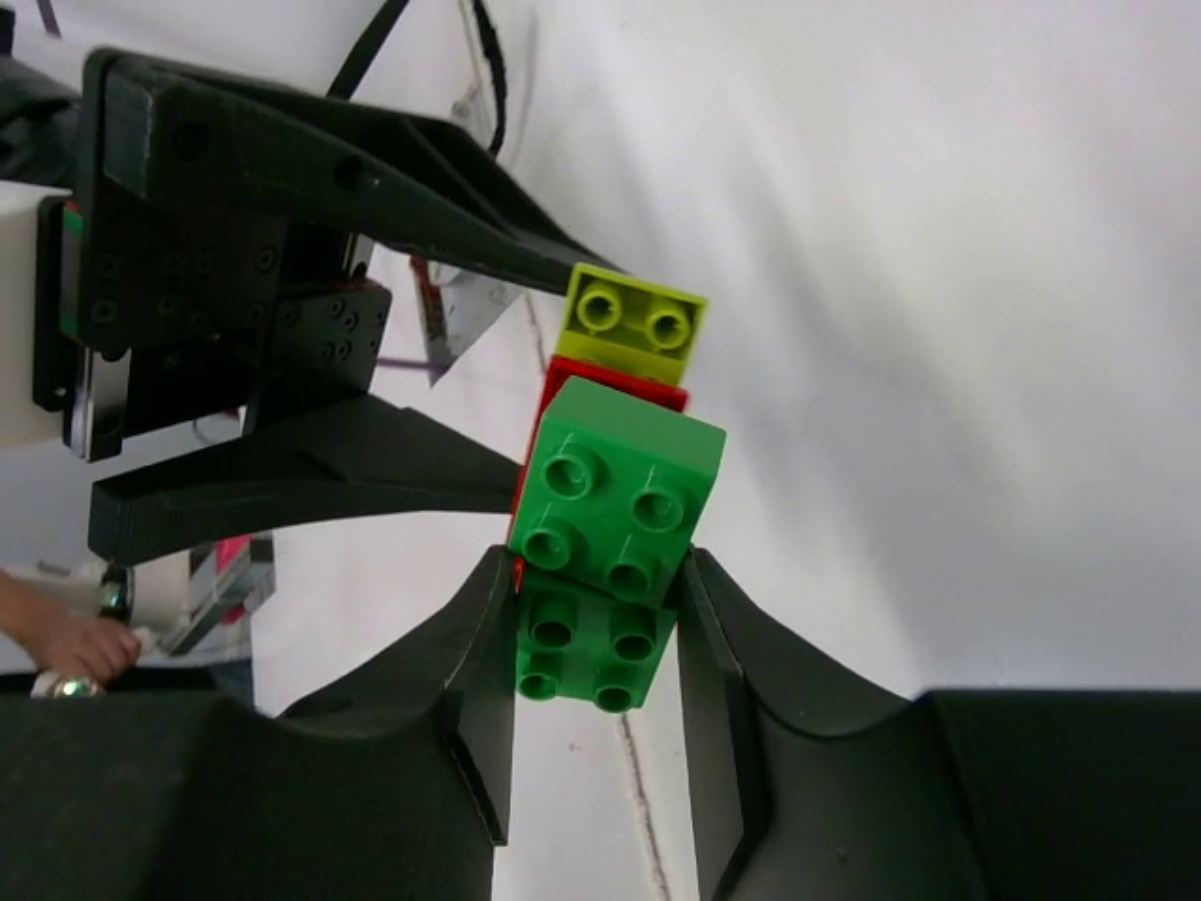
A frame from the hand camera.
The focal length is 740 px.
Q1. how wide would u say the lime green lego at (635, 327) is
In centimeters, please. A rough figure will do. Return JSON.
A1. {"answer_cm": 2}

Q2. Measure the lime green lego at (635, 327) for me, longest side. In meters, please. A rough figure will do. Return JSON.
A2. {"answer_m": 0.03}

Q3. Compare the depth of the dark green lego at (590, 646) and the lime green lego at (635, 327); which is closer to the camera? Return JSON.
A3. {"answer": "dark green lego"}

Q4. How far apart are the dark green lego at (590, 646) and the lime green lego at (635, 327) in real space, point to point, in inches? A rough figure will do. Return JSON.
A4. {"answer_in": 3}

